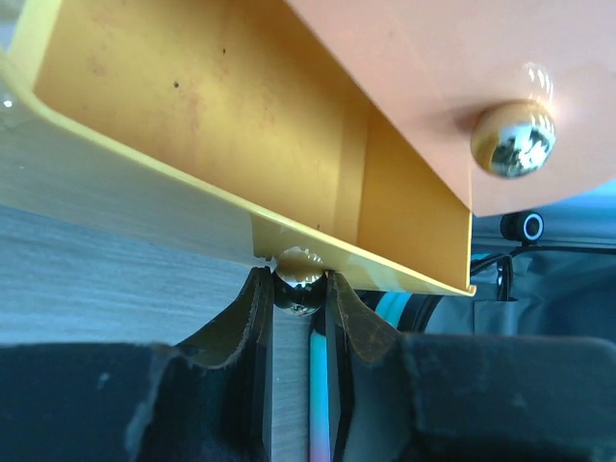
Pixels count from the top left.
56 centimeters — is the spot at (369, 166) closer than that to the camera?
yep

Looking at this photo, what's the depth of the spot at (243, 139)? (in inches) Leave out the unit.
6.8

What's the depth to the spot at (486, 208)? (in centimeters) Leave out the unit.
19.9

